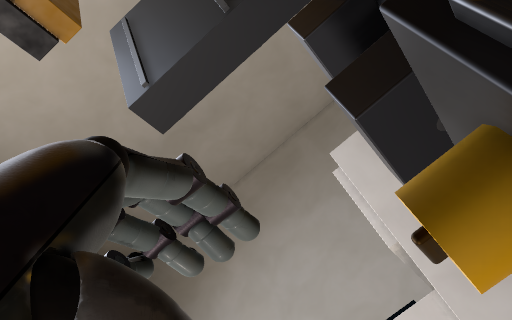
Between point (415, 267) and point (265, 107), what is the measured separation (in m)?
2.804

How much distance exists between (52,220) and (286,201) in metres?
4.526

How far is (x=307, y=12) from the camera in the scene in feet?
1.351

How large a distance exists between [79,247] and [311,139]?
187.97 inches

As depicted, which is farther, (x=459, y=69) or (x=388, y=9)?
(x=388, y=9)

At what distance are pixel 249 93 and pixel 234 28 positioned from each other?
257.7cm

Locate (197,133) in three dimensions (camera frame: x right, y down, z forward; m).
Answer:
(-0.593, -0.269, 4.587)

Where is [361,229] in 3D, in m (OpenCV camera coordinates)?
(0.912, 0.601, 3.913)

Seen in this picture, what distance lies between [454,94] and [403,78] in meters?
0.153

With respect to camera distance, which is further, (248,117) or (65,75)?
(248,117)

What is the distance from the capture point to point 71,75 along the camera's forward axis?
3.805m

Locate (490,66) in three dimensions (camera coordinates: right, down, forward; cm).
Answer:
(6.4, -2.5, 12.3)

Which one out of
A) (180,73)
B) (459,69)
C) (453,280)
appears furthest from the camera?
(180,73)

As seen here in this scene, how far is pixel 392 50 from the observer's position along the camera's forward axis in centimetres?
32.5

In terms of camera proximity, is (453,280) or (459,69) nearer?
(459,69)

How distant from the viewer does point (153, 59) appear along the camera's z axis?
2.093m

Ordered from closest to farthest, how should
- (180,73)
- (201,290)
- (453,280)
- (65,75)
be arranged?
(453,280), (180,73), (65,75), (201,290)

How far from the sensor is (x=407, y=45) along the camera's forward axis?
16.6cm

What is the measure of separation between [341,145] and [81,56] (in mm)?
2441

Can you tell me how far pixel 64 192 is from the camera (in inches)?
3.67

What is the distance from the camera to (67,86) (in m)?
3.850

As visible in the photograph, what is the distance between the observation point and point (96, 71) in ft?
12.653

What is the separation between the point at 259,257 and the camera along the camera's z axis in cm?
441.6
